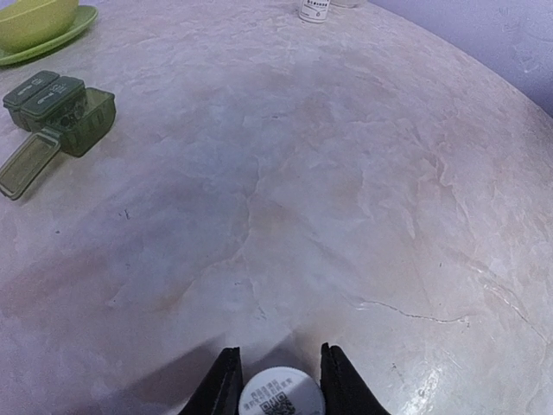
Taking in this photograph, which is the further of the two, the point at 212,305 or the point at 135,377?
the point at 212,305

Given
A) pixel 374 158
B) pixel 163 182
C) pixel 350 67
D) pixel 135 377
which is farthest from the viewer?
pixel 350 67

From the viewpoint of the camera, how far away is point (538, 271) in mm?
145

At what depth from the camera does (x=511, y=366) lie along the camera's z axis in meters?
0.107

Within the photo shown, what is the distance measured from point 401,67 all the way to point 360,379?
31.1 cm

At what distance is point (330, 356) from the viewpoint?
0.086 metres

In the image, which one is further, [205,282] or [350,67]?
[350,67]

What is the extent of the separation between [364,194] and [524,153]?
21.8cm

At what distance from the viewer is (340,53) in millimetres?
276

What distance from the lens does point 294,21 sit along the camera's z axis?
31.9 cm

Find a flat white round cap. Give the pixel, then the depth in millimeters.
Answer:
[282,396], 81 millimeters

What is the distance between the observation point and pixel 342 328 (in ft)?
0.374

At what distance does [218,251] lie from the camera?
128 millimetres

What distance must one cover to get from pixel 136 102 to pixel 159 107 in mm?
19

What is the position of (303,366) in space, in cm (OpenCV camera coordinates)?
(1.0, 5.9, 10.3)

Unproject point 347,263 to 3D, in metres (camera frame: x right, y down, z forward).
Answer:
(0.031, 0.025, 0.133)

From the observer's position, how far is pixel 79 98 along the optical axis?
148mm

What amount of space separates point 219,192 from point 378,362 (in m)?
0.105
